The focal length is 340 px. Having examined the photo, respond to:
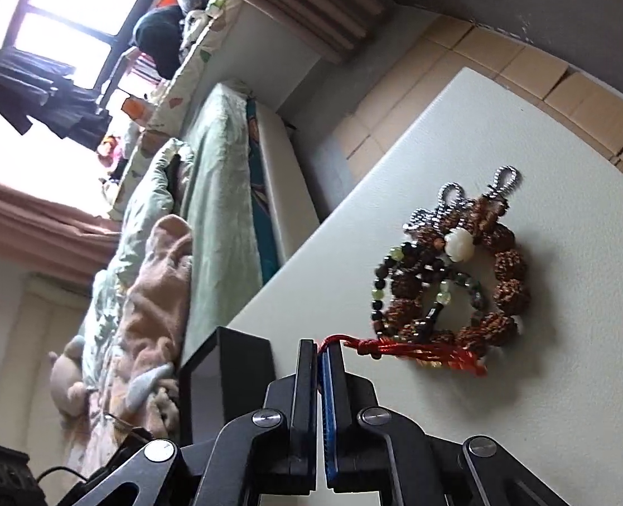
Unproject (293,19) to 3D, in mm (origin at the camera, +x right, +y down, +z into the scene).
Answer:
(-80, -999, 1224)

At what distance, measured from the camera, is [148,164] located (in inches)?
67.78

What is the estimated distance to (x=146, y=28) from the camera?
147.4 centimetres

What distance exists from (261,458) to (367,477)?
25 mm

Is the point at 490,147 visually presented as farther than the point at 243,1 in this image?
No

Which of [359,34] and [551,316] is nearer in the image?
[551,316]

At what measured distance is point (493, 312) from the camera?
15.6 centimetres

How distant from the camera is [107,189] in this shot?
2.057 m

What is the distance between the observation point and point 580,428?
0.345 feet

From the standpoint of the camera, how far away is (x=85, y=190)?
1.992m

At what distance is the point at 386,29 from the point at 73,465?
2.624m

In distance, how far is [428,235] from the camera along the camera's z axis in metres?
0.202

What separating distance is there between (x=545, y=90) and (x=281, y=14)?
1.085 meters

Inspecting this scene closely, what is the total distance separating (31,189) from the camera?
1.656 meters

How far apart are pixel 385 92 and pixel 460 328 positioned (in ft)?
3.803

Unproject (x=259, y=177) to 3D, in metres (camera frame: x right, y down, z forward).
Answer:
(-0.154, -0.221, 0.989)

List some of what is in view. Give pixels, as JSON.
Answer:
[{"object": "red cord bracelet", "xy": [415, 356]}]
